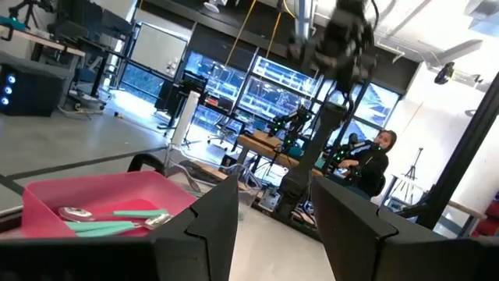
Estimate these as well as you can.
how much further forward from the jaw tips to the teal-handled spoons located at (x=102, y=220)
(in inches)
10.4 inches
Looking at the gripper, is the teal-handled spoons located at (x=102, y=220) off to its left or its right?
Left
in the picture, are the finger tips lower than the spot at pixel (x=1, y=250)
No
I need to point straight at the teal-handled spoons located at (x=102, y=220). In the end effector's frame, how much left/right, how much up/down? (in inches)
10.7 inches left; 8.6 inches down
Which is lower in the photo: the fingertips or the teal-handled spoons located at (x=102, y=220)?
The teal-handled spoons located at (x=102, y=220)
